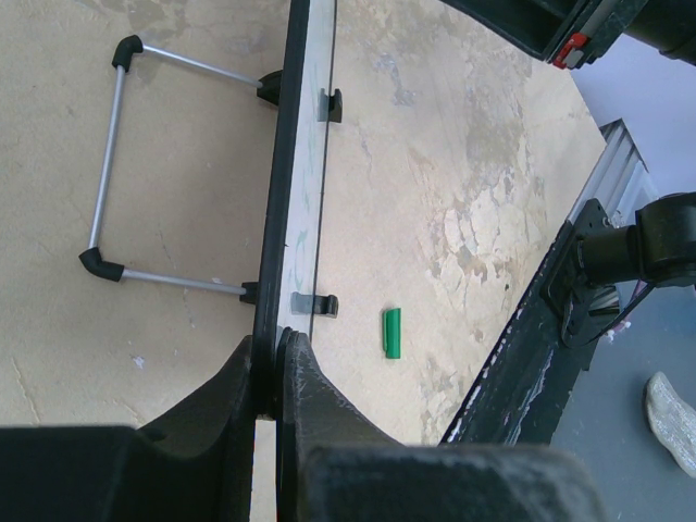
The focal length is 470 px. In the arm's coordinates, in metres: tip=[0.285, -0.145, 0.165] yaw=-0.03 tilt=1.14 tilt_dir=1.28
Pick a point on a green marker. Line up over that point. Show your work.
Green marker: pixel (392, 314)
Going straight down, the gripper lands at: (157, 360)
Gap right in the image ≈ 0.188 m
Gap up in the image ≈ 0.042 m
Image right, in the arm's axes = (cos(yaw), sin(yaw)) = (cos(-0.03), sin(-0.03)) = (1.000, -0.030)
Image up, in the arm's axes = (-sin(yaw), cos(yaw)) = (0.030, 1.000)
Move = gap right × image right + gap up × image up = 0.188 × (1.000, -0.030) + 0.042 × (0.030, 1.000) = (0.189, 0.036) m
New position = tip + move = (0.285, -0.145) + (0.189, 0.036) = (0.474, -0.109) m
Distance to move = √(0.189² + 0.036²) = 0.192 m
Lined up already (within 0.02 m)? 0.192 ≥ 0.02, so no
